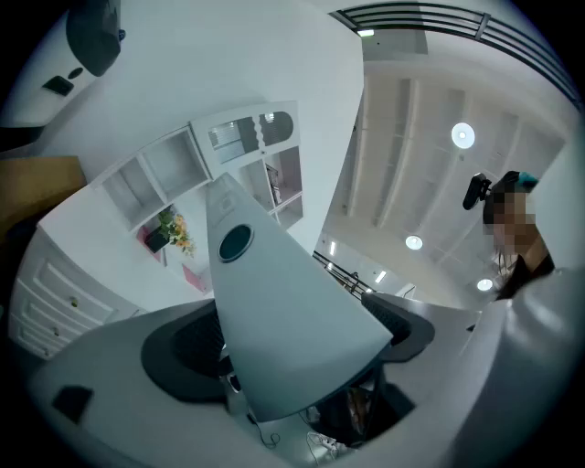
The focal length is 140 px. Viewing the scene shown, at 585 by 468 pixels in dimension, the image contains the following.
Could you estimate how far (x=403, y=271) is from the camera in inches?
182.74

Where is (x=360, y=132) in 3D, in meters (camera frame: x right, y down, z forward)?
(2.282, -3.393, 3.816)

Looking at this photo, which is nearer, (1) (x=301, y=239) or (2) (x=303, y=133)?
(2) (x=303, y=133)

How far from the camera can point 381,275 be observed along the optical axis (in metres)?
5.51

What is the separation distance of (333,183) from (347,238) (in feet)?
15.45

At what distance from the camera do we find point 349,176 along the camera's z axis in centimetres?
537.0

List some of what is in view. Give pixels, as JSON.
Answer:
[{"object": "panel", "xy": [284, 312]}]

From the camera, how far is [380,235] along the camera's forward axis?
5.72 metres

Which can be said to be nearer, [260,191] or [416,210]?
[260,191]

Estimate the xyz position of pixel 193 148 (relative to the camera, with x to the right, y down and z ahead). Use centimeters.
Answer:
(-48.2, -40.4, 52.2)

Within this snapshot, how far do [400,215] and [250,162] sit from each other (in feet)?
19.75

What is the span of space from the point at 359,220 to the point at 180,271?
6.97 metres

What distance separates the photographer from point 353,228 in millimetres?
6415

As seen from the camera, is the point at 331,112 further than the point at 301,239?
No

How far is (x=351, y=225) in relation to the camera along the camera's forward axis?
6560 mm

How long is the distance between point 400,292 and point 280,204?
6882mm

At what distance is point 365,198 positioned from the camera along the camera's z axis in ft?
18.11

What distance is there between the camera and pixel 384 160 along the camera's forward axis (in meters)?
4.08
